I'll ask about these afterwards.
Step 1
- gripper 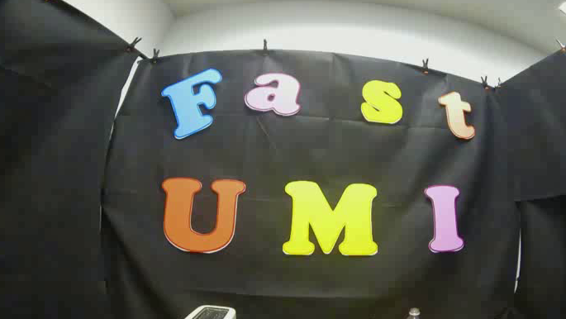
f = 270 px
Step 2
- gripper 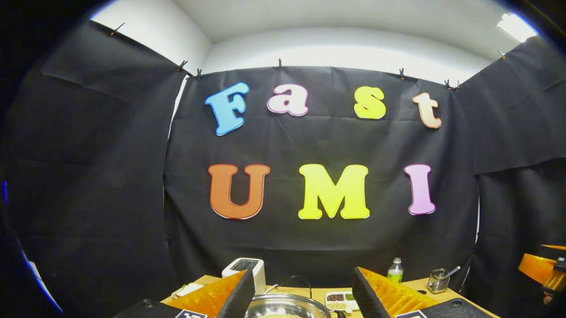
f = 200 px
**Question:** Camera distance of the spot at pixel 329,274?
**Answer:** Approximately 75.7 centimeters.

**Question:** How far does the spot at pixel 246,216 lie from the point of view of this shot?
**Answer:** Approximately 91.3 centimeters.

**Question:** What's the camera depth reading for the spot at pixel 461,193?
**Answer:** Approximately 74.6 centimeters.

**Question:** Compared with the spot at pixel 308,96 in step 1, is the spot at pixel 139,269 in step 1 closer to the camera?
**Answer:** Yes.

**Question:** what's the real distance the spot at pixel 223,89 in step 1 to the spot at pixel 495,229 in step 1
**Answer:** Approximately 134.6 centimeters.

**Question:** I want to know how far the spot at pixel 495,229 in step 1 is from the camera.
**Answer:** Approximately 79.4 centimeters.

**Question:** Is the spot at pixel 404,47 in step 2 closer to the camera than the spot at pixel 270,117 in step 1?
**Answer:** No.

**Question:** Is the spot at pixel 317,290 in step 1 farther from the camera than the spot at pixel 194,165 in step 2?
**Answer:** No.

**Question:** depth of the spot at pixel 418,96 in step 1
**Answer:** Approximately 106.4 centimeters.

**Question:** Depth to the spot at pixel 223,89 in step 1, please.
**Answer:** Approximately 111.2 centimeters.

